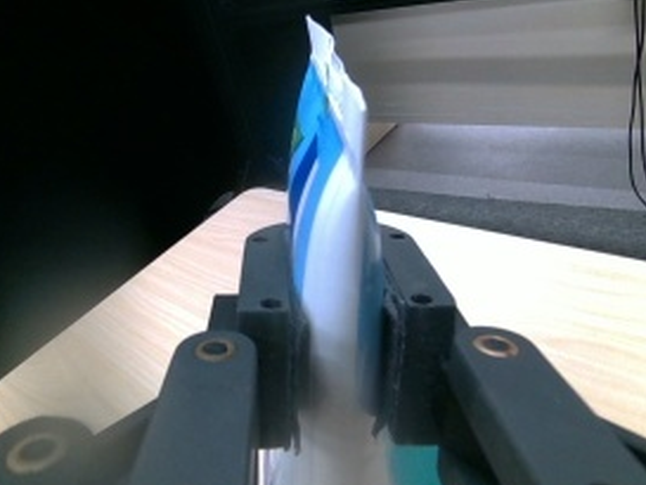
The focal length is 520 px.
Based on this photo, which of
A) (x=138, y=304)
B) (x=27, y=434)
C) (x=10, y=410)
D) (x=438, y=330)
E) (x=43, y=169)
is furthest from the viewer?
(x=43, y=169)

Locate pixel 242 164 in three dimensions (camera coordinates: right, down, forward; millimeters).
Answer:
(-277, -267, 1735)

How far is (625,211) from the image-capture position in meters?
1.584

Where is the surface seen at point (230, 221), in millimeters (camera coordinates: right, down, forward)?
(-122, -28, 666)

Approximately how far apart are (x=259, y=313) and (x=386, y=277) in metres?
0.024

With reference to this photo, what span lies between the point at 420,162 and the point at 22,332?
5.039 ft

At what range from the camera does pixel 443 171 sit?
2.000m

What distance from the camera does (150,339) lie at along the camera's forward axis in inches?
19.89

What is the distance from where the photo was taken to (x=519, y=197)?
5.768 feet

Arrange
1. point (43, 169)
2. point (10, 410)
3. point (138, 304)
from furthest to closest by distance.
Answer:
point (43, 169) > point (138, 304) > point (10, 410)

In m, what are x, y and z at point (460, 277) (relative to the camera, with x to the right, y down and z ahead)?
(0.123, 0.032, 0.478)

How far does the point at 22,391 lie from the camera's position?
1.595 feet

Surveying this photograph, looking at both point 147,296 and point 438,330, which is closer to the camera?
point 438,330

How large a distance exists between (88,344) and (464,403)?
0.529m

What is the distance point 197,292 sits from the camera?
551 millimetres

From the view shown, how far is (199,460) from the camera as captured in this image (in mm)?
52

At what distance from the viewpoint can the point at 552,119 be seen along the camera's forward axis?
1538 mm

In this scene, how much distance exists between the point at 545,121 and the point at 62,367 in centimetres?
147.1

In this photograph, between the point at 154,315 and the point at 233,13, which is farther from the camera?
the point at 233,13

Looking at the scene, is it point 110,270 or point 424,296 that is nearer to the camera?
point 424,296

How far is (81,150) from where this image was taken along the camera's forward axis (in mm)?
1298

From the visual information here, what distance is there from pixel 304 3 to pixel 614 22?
0.754 metres
